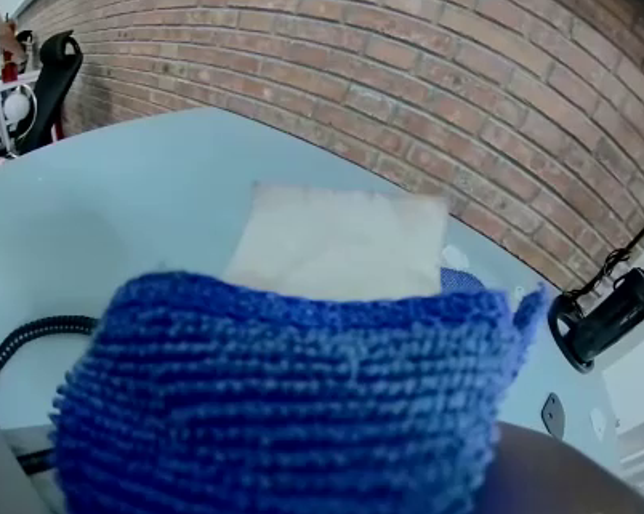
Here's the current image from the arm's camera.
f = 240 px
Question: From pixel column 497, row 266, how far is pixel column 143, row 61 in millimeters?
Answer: 1315 mm

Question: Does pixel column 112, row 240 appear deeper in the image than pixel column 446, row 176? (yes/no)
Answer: no

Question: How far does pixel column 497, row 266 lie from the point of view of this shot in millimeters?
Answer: 445 mm

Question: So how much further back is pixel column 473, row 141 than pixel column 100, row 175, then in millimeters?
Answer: 159 mm

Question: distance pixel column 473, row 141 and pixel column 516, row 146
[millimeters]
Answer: 94 mm

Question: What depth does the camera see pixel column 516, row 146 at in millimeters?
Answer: 404 mm

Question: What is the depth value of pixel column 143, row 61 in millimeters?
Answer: 643 mm

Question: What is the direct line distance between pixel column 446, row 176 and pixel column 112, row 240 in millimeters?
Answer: 610 mm

